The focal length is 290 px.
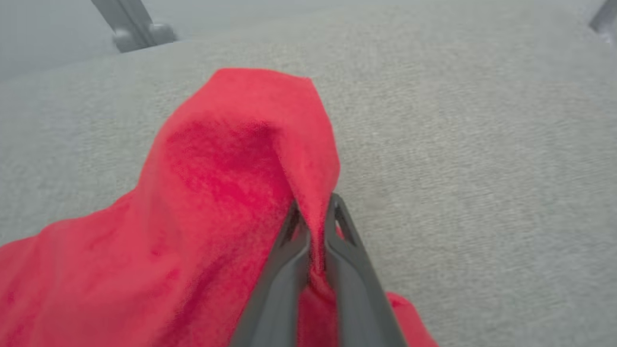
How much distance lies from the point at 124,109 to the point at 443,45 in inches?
10.09

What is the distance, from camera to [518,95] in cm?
20.6

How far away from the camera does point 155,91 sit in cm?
23.0

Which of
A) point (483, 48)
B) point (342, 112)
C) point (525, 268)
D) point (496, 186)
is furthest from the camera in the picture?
point (483, 48)

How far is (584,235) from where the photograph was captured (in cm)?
15.5

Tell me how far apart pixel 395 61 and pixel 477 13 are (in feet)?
0.355

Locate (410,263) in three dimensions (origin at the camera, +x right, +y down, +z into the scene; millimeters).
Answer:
(53, 47, 151)

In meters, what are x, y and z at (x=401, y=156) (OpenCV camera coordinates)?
(0.058, -0.010, 0.183)

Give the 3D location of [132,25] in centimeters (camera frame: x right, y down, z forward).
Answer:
(-31.2, -26.4, 51.2)

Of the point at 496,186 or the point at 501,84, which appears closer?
the point at 496,186

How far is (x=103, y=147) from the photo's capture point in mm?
200

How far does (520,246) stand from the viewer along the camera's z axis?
153 mm

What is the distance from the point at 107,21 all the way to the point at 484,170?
2.025 feet

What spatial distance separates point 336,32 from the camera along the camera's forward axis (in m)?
0.257

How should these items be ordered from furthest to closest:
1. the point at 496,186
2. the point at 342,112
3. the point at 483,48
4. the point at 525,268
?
the point at 483,48 → the point at 342,112 → the point at 496,186 → the point at 525,268

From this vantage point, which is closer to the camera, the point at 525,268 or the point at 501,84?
the point at 525,268

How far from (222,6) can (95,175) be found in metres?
0.436

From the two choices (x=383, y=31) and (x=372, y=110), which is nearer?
(x=372, y=110)

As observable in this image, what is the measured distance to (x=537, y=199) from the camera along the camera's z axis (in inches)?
6.54

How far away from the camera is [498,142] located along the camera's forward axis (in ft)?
0.612

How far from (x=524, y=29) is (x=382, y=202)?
215 millimetres

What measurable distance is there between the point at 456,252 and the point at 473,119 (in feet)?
0.311

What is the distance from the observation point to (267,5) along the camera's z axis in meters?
0.522
